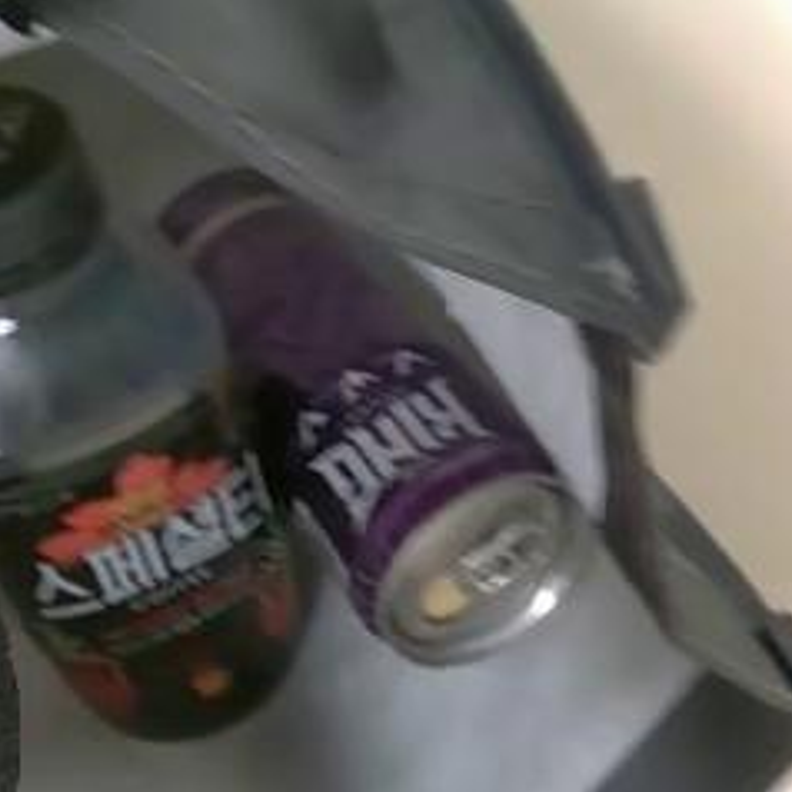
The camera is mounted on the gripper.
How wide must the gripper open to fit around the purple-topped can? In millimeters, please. 44 millimeters
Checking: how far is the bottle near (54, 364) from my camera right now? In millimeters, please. 250 millimeters
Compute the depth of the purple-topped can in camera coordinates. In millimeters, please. 278 millimeters
